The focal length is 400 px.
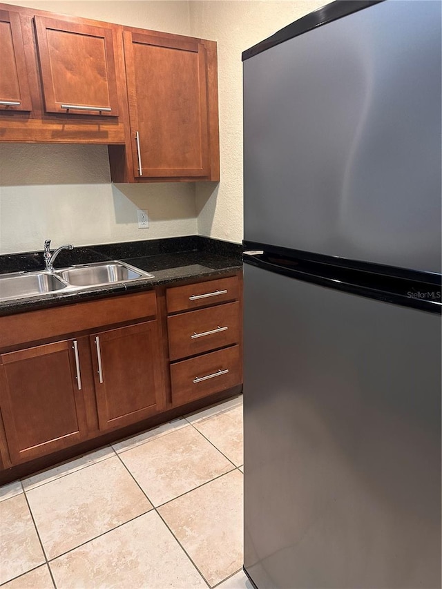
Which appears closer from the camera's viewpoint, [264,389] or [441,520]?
[441,520]

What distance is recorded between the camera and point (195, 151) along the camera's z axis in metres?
2.40

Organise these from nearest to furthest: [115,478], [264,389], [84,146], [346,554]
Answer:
[346,554], [264,389], [115,478], [84,146]

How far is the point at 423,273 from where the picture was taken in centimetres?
65

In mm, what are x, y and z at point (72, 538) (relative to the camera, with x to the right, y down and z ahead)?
(-589, 972, 1602)

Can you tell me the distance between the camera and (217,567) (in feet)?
4.83

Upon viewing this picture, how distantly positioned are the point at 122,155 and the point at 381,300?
1.89m

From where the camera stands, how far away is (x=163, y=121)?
7.34 ft

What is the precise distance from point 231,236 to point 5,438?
164 centimetres

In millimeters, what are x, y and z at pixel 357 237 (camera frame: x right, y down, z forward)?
(253, -105, 749)

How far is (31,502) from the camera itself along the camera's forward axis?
1.79m

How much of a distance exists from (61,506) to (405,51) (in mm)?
1993

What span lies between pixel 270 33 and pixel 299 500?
7.02 feet

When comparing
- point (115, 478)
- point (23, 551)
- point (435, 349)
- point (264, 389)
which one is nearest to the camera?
point (435, 349)

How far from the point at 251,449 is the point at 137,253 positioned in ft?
5.69

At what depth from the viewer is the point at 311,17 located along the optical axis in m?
0.76

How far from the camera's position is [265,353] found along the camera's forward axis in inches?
41.3

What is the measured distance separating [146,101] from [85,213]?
737 millimetres

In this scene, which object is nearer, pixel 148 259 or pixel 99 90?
pixel 99 90

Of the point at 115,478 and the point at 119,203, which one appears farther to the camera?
the point at 119,203

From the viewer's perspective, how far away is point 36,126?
74.2 inches

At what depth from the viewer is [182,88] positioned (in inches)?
89.3

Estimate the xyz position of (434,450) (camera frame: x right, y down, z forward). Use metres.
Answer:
(0.36, 0.26, 0.68)
